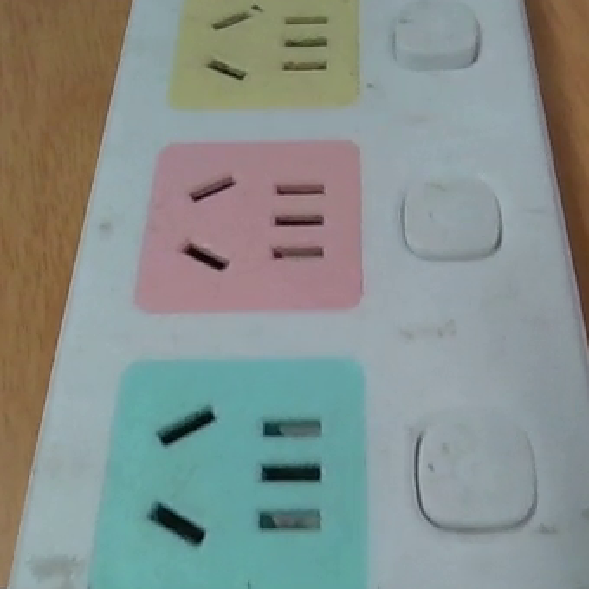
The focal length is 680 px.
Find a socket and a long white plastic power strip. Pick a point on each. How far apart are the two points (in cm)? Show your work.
Socket: pixel (233, 506), depth ~ 8.7 cm
Long white plastic power strip: pixel (321, 572), depth ~ 8.4 cm
Difference in the image plane ~ 1.4 cm
Depth difference = 8.7 - 8.4 = 0.3 cm
Total distance = sqrt(difference in the image plane**2 + depth difference**2) = sqrt(1.4**2 + 0.3**2) = 1.4 cm
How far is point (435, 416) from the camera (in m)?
0.093
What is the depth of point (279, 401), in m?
0.094
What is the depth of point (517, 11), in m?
0.129
